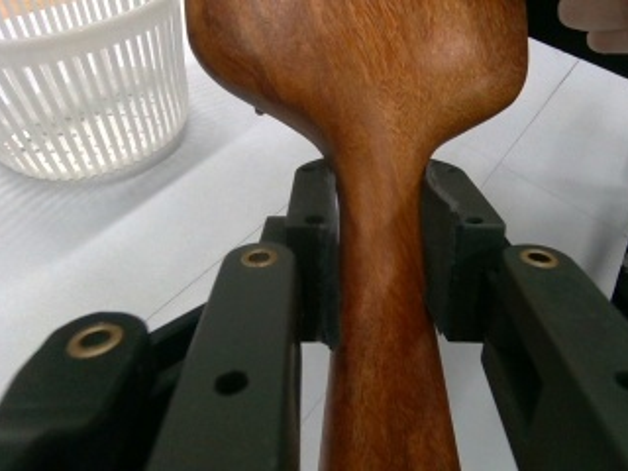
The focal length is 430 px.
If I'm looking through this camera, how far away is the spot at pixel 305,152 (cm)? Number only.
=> 31.2
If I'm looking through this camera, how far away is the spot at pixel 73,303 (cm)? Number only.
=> 22.4
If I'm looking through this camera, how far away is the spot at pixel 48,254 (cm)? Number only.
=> 23.9
